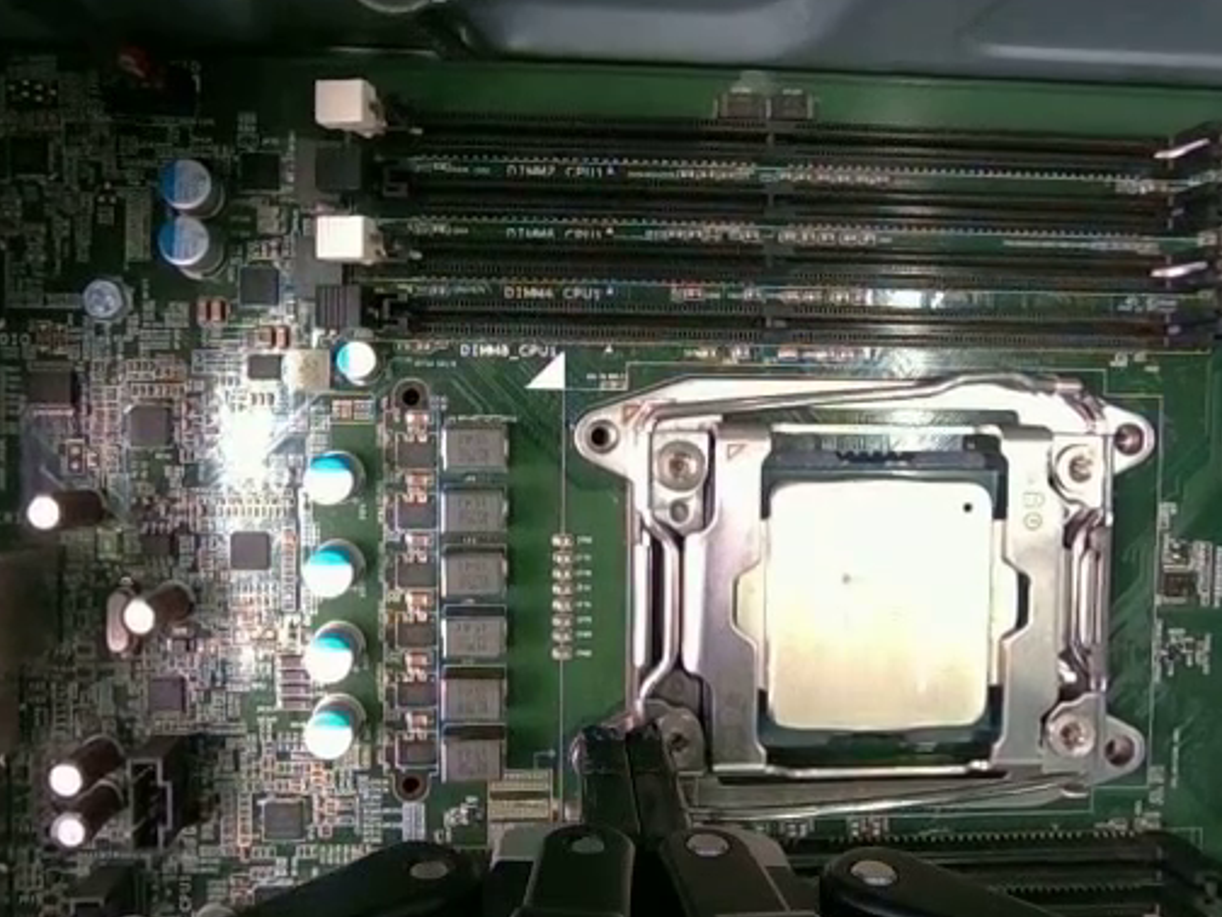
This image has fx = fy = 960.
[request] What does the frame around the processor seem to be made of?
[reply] Shiny silver metal
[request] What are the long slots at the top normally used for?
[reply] They are normally used to hold a computer's memory modules.
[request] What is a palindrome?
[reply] A palindrome is a word or phrase that reads the same forwards and backwards.
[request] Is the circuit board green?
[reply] Yes, the circuit board is green.
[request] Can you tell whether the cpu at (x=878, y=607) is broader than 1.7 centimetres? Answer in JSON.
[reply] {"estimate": true}
